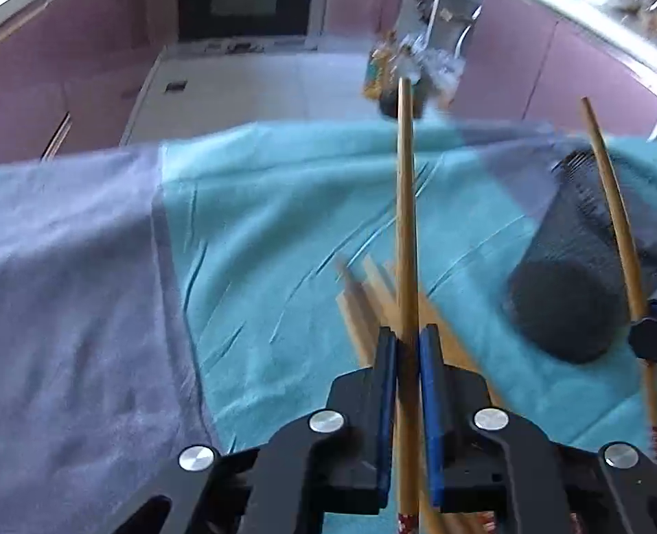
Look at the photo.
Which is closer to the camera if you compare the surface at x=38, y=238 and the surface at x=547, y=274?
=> surface at x=547, y=274
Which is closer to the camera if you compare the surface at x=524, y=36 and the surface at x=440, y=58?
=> surface at x=524, y=36
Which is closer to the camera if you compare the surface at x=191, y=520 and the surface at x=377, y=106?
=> surface at x=191, y=520
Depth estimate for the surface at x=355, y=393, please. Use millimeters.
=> 96
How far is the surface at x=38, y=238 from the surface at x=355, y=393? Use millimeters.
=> 243
